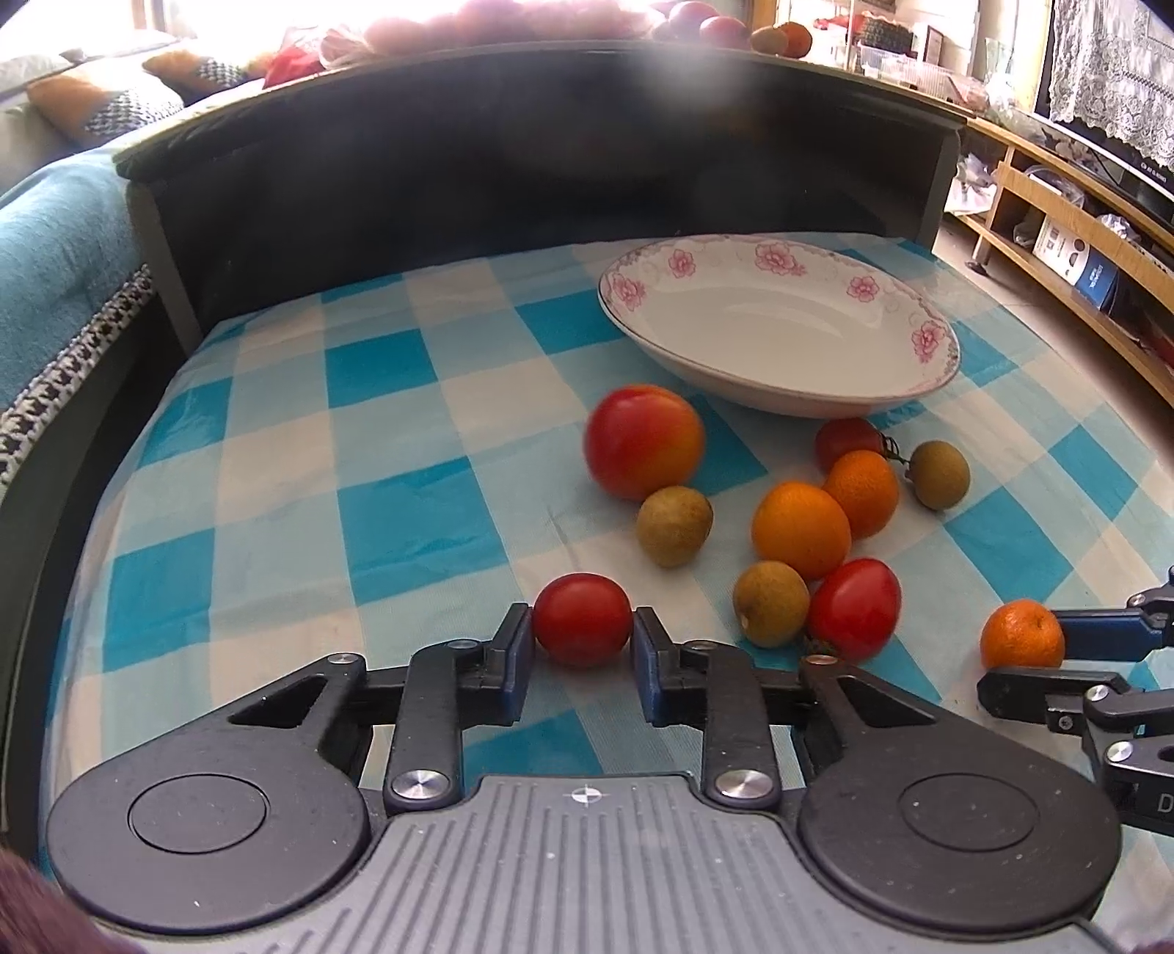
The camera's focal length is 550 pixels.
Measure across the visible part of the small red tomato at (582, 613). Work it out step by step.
Actual span ≈ 2.7 cm
Endpoints: (582, 572), (582, 668)
Span in pixels = 668 - 572 = 96 px
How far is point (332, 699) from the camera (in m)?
0.080
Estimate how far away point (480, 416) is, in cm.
23.6
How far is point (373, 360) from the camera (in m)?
0.264
